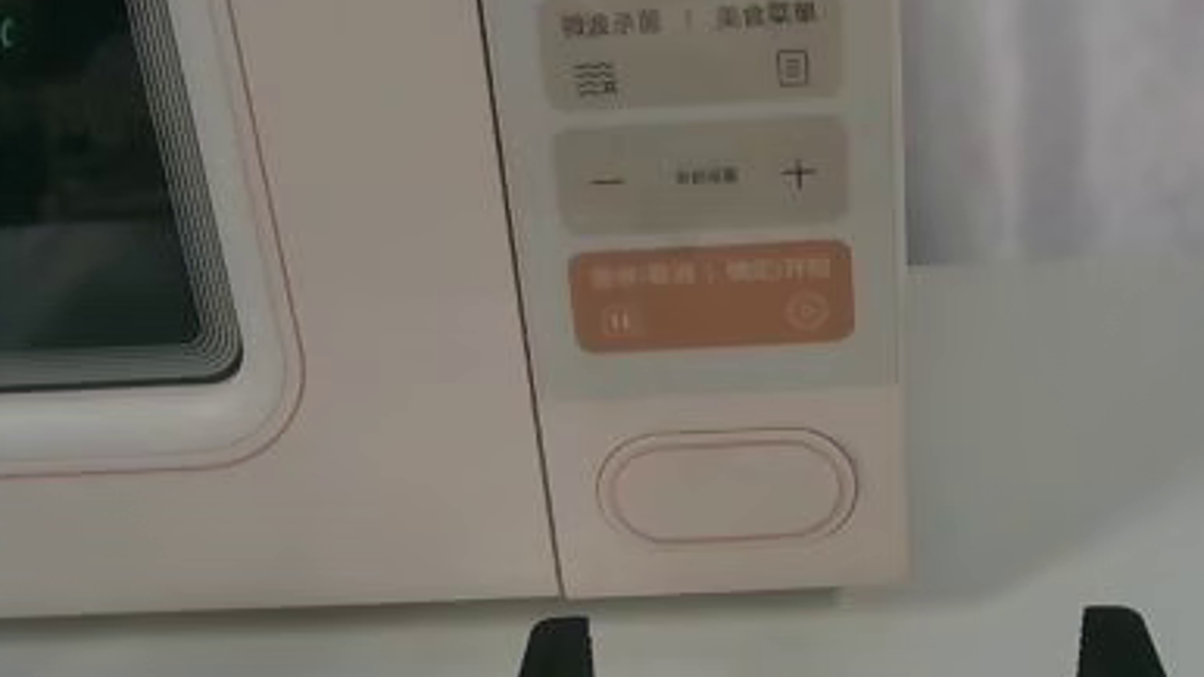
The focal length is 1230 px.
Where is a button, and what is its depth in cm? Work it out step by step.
Pixel: (687, 485)
Opposite edges: (600, 493), (852, 484)
Apparent size = √((852 - 600)² + (493 - 484)²) = 252 px
Physical size ≈ 5.6 cm
Depth = focal length × physical size / apparent size = 1230 × 5.6 / 252 = 27.3 cm
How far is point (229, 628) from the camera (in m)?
0.298
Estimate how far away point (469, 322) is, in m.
0.257
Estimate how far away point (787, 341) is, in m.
0.258
